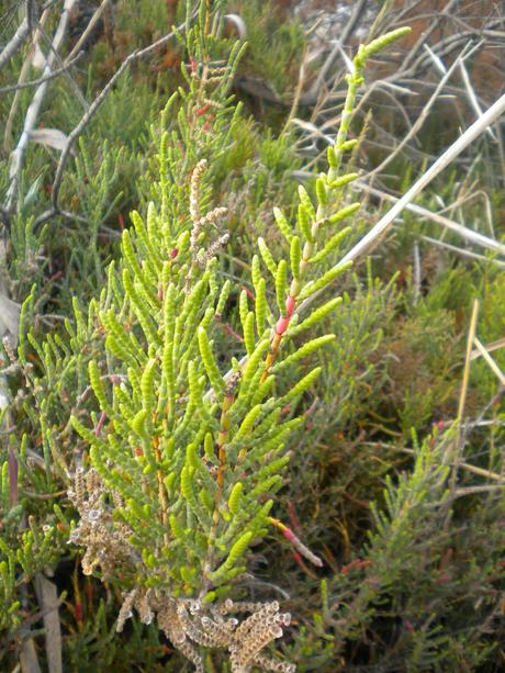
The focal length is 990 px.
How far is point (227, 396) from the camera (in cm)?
40.3
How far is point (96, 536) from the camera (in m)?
0.446
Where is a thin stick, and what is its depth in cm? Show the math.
Pixel: (91, 114)
Edges: (34, 224), (181, 24)
Size in the image = sqrt((181 - 34)^2 + (224 - 24)^2) = 248 px
Physical size: about 15.0 cm
Distance from the camera = focal length * physical size / size in the image = 990 * 15.0 / 248 = 59.9 cm
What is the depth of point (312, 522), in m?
0.639
